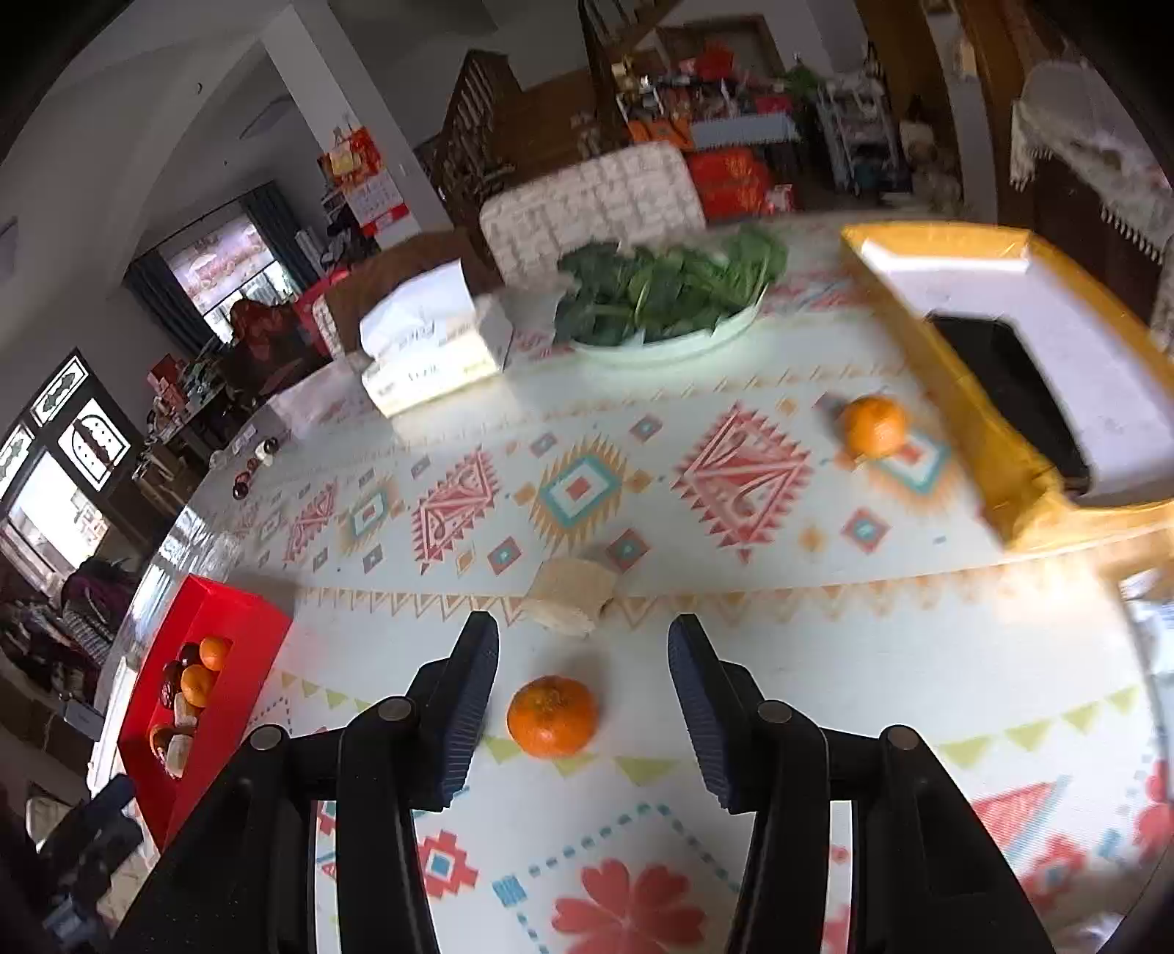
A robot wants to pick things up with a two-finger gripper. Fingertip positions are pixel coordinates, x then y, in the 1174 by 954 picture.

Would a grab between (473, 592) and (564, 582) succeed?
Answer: No

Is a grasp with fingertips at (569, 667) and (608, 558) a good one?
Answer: Yes

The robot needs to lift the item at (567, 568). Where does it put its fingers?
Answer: [[528, 649], [635, 567]]

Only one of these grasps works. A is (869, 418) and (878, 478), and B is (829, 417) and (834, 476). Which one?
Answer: A

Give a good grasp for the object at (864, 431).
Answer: [[828, 404], [923, 492]]

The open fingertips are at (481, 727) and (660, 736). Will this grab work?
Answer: Yes

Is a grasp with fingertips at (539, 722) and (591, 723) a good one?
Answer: No

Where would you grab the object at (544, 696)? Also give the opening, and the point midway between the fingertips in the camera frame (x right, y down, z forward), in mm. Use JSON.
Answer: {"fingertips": [[527, 781], [599, 668]], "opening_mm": 55, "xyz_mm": [-6, 86, 162]}

